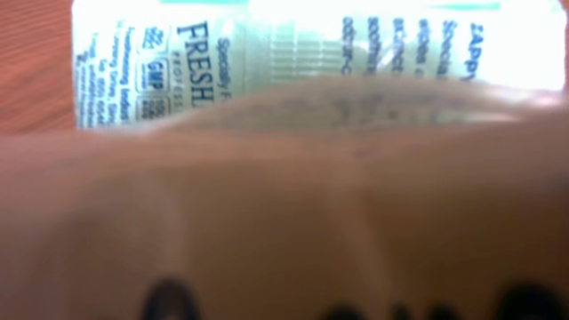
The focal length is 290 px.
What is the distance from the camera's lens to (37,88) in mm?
233

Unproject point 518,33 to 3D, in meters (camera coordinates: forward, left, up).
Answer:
(0.109, -0.089, 0.049)

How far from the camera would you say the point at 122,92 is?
9.6 centimetres

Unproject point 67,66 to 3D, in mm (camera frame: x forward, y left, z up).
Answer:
(236, 181, 78)

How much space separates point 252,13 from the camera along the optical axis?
9.3 centimetres

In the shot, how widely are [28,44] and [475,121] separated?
320 millimetres

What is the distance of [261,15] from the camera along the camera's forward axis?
93mm

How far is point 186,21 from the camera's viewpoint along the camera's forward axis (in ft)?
0.316

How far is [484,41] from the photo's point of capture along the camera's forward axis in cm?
10.8

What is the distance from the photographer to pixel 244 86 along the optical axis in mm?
97

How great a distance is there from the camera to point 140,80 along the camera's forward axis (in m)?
0.096

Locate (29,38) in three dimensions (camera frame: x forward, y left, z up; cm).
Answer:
(23.4, 21.0, 10.0)

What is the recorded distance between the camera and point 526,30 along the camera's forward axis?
109 millimetres
